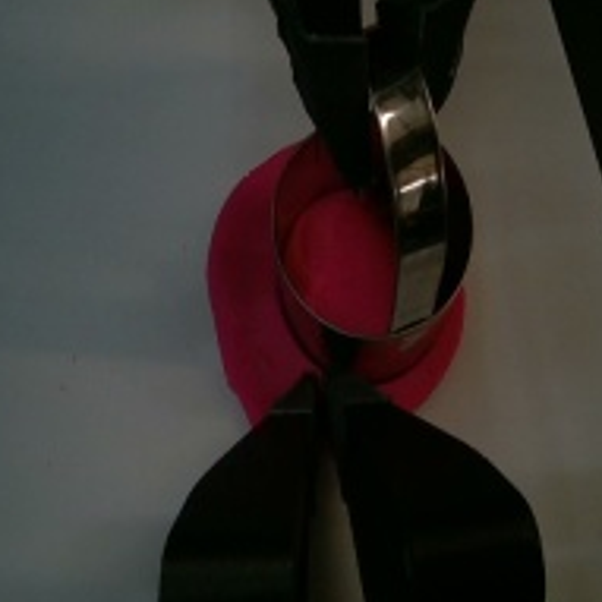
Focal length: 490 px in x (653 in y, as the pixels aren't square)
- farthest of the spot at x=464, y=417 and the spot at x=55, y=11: the spot at x=55, y=11
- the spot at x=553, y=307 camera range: 15.6 cm
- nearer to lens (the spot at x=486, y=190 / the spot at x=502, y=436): the spot at x=502, y=436
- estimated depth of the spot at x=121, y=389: 14.7 cm
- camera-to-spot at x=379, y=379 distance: 13.0 cm
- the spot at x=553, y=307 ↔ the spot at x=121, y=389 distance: 13.6 cm
